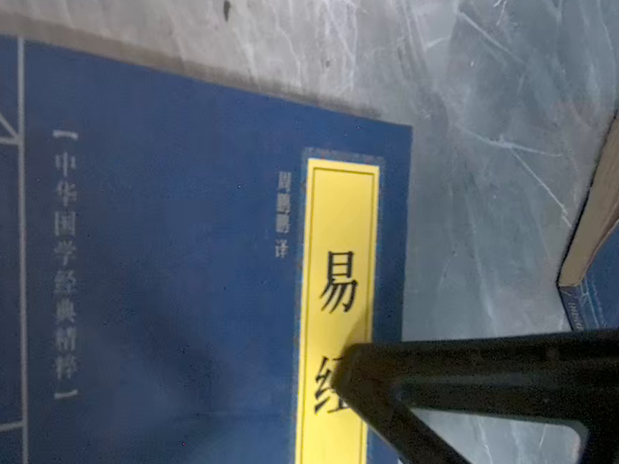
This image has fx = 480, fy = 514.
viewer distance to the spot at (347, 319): 152 mm
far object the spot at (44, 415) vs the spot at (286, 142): the spot at (286, 142)
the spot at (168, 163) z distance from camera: 104 mm
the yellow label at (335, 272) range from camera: 147 mm
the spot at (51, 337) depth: 82 mm
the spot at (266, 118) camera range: 127 mm
